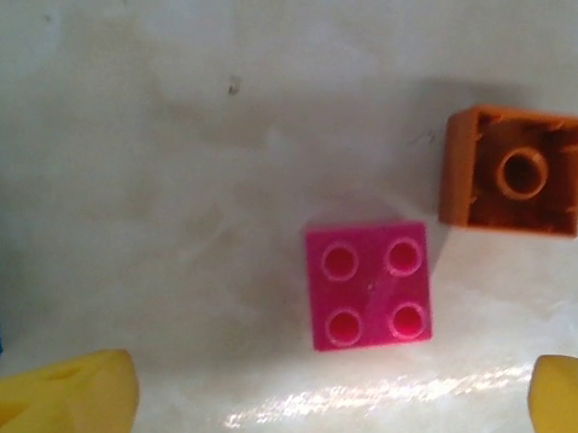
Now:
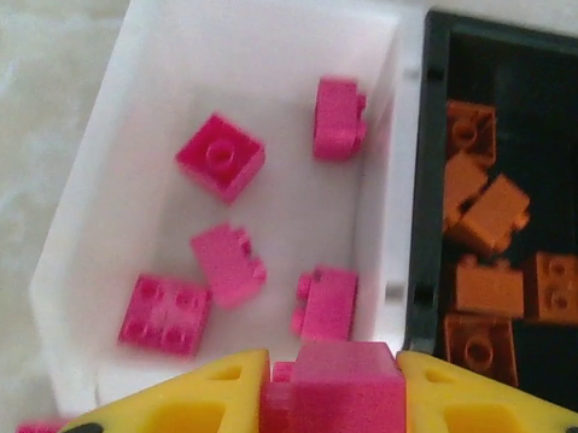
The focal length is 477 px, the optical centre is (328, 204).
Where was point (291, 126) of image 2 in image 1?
out of view
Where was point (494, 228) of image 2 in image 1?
out of view
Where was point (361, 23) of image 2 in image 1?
out of view
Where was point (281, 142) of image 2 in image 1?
out of view
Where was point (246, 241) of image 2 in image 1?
out of view
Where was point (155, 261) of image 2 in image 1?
out of view
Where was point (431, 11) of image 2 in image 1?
out of view
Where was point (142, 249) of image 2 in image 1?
out of view
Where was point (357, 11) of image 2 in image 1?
out of view
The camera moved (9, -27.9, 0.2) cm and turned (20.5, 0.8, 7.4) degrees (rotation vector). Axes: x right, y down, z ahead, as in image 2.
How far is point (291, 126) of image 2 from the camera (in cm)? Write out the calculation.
In image 1: out of view, so can't triangulate
Depth ≈ 26.2 cm
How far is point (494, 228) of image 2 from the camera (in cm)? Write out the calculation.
In image 1: out of view, so can't triangulate
Depth ≈ 22.1 cm
